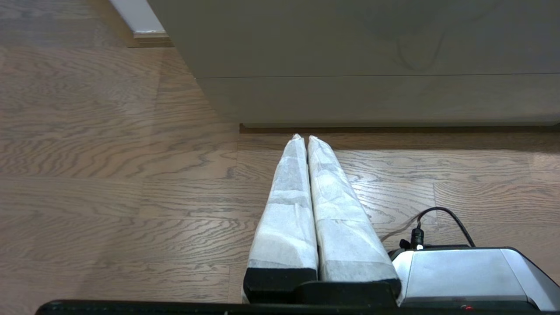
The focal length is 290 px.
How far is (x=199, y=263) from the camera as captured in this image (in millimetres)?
852

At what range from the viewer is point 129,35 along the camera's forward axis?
1.06 metres

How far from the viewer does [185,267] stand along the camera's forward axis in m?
0.85

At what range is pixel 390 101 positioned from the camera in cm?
73.1

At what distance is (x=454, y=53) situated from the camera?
563 millimetres

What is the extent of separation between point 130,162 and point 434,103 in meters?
0.94

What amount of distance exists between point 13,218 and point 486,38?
1410 millimetres

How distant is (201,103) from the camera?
3.302ft

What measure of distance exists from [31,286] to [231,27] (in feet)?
3.31

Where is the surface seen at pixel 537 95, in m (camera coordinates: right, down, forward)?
(0.630, -0.165, 0.703)

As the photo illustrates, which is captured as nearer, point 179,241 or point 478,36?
point 478,36

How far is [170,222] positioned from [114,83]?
0.57 m

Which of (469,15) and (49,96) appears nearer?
(469,15)

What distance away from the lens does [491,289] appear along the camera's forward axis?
57.2 cm

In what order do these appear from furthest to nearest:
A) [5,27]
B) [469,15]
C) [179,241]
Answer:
1. [5,27]
2. [179,241]
3. [469,15]

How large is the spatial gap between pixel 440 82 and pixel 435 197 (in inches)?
15.67

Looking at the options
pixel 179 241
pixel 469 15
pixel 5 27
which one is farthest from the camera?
pixel 5 27

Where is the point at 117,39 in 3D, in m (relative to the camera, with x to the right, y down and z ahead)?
(-0.646, -0.479, 1.104)

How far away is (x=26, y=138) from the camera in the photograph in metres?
1.00

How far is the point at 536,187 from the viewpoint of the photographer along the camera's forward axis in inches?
34.58

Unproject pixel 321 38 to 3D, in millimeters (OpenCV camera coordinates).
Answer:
(72, -228, 528)

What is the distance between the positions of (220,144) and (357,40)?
578 mm

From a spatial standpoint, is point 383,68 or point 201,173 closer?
point 383,68
